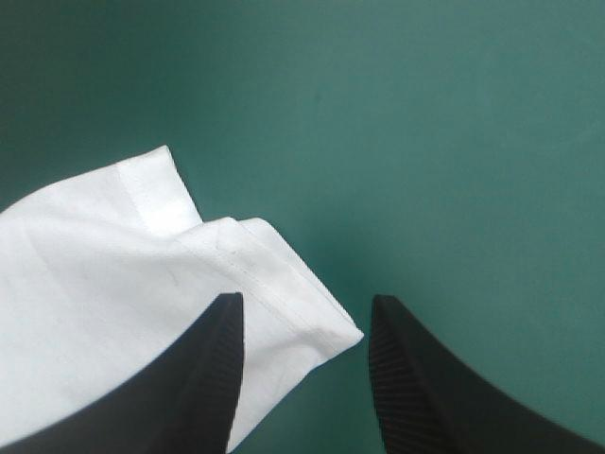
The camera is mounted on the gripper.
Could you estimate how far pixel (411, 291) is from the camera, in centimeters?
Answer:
21.3 centimeters or so.
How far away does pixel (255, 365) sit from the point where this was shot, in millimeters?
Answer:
Around 204 millimeters.
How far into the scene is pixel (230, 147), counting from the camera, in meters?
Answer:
Close to 0.221 meters.
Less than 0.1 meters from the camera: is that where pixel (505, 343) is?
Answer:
nope
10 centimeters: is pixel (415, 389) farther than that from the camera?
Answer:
nope
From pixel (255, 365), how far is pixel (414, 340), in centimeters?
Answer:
12.6 centimeters or so.
